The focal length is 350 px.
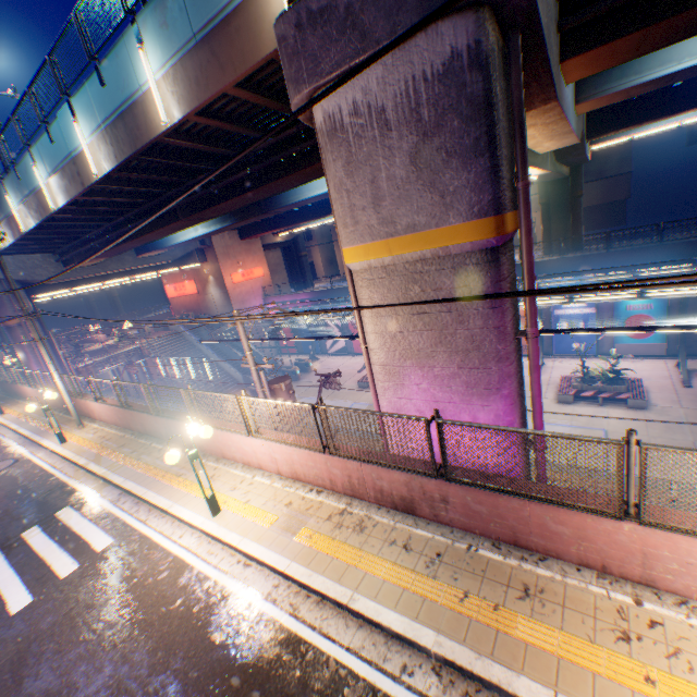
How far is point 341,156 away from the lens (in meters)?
6.59

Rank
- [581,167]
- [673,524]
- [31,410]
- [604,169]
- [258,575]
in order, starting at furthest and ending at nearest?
1. [604,169]
2. [581,167]
3. [31,410]
4. [258,575]
5. [673,524]

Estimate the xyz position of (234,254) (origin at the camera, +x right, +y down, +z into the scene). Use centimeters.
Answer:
(-1242, -1028, 3803)

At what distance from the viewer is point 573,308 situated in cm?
2397

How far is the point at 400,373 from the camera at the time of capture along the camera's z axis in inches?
303

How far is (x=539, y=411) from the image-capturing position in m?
7.14

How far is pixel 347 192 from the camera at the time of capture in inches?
267

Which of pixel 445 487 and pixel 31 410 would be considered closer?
pixel 445 487

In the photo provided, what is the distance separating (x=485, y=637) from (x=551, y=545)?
1675mm

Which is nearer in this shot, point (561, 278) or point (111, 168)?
point (111, 168)

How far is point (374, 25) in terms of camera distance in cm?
544

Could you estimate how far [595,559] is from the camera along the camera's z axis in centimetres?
496

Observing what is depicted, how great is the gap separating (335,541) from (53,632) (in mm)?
5260

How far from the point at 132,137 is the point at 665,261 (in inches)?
1072

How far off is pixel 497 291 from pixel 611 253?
71.1 feet

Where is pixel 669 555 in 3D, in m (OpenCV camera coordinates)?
(4.04, 2.62, 4.39)

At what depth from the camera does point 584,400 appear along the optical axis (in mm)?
19797

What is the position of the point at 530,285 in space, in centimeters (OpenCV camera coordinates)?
(335, -115, 640)

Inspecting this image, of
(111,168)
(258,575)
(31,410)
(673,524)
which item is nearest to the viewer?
(673,524)

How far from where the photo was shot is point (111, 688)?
5.14 meters

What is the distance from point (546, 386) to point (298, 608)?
2134 centimetres

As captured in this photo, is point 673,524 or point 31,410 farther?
point 31,410

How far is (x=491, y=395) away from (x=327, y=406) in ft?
10.5
